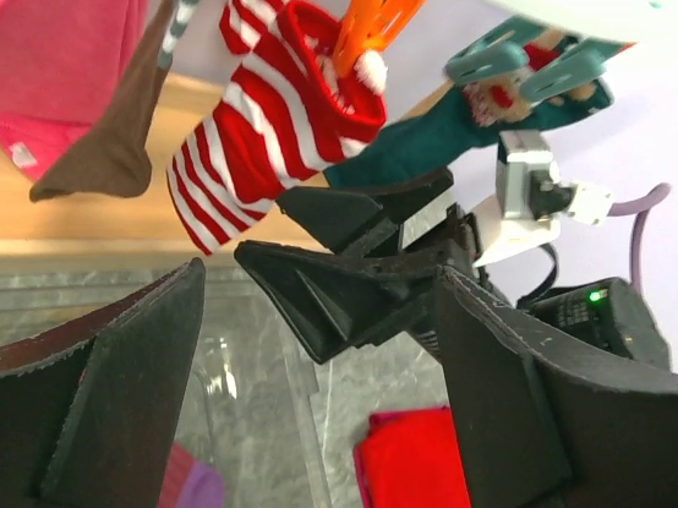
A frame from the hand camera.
(1) Which of the teal clip seen at (x=579, y=66) or the orange clip seen at (x=372, y=21) would come nearer the other if slid leftward in the camera's view?
Solution: the teal clip
(2) Looking from the camera, where would a wedge on the orange clip seen at (x=372, y=21) stop it from drifting sideways into the pink sock seen at (x=36, y=67), right or left?
Solution: left
(3) Between saying the brown sock seen at (x=107, y=162) is on the photo's right and saying it is on the photo's left, which is the mistake, the first or the second?
Solution: the first
(4) Would the pink sock seen at (x=36, y=67) be in the half of this photo touching the neighbouring image if the neighbour went on the left?
Solution: yes
(5) To make the brown sock seen at (x=107, y=162) bump the teal clip seen at (x=579, y=66) by a sideways shove, should the shove go leftward or rightward, as the camera sees it?
Solution: rightward
(6) Dragging both straight at the camera, does the pink sock seen at (x=36, y=67) reach it before the orange clip seen at (x=372, y=21)?
Solution: no
